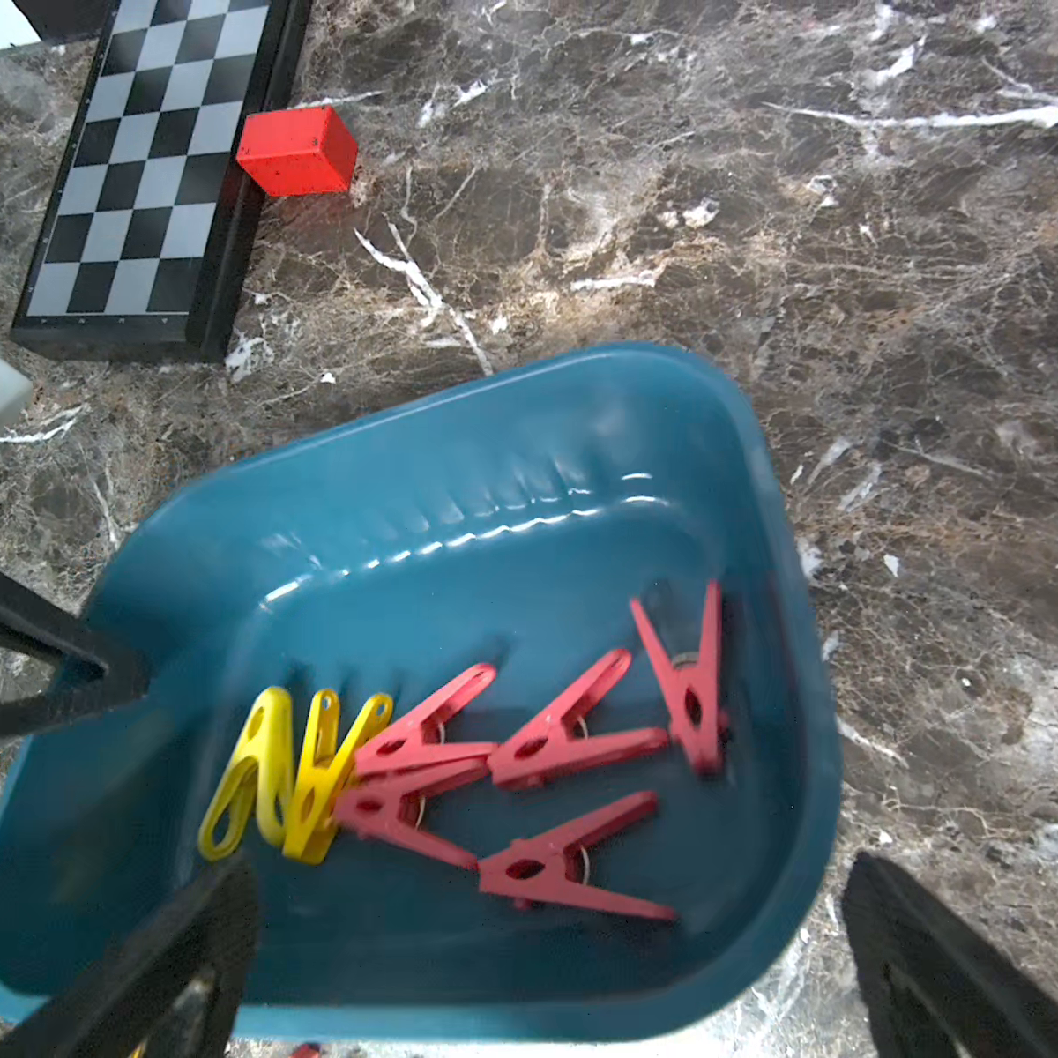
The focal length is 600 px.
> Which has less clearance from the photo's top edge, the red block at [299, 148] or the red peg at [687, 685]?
the red block
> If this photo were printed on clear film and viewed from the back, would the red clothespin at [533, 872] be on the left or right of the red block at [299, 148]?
left
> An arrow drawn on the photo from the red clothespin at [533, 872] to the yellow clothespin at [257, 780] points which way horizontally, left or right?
left
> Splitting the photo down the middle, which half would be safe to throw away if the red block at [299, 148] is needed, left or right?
right
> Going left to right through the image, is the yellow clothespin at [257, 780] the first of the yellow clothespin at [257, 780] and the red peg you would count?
yes
